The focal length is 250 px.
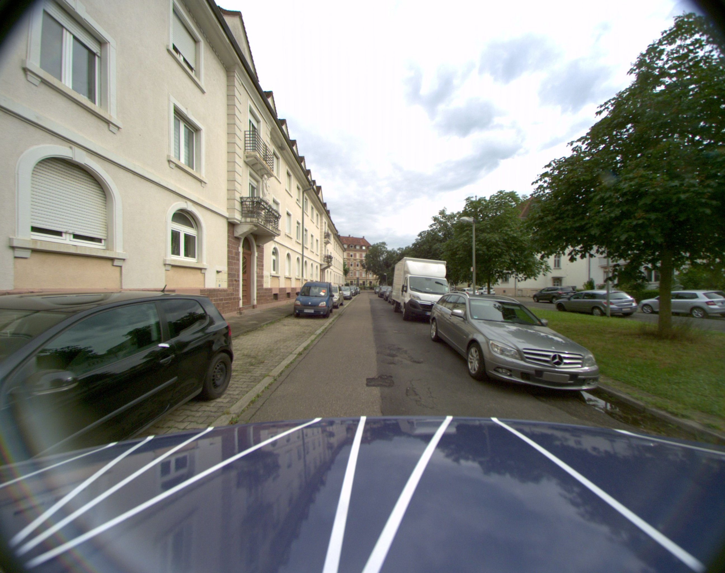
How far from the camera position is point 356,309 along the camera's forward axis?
689 inches

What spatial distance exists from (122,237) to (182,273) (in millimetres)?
2160

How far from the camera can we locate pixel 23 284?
4.29 meters

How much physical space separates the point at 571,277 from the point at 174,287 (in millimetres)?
46850

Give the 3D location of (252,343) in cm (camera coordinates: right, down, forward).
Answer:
(-324, 156, 737)

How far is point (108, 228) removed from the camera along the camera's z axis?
564cm

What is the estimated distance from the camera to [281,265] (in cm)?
1685

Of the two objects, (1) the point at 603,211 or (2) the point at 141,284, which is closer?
(1) the point at 603,211

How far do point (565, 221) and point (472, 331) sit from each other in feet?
15.7

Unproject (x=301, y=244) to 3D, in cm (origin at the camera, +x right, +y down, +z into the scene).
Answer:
(-530, -377, 2144)

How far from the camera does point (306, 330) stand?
9638 mm

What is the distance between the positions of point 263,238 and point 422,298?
8.47 m

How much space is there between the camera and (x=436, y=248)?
74.9ft

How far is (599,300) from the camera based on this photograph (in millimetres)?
13971

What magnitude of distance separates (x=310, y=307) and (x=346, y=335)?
142 inches

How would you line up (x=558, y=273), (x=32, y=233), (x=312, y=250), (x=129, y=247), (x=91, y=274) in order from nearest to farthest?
1. (x=32, y=233)
2. (x=91, y=274)
3. (x=129, y=247)
4. (x=312, y=250)
5. (x=558, y=273)

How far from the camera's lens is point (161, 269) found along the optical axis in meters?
7.07

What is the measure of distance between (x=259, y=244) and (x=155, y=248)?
6271mm

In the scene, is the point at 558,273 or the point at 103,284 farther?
the point at 558,273

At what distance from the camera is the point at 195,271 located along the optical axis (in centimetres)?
837

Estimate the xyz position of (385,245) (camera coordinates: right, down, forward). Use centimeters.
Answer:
(598, -1189, 6912)

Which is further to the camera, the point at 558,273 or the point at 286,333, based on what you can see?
the point at 558,273

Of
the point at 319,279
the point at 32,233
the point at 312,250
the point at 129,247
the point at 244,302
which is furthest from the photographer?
the point at 319,279
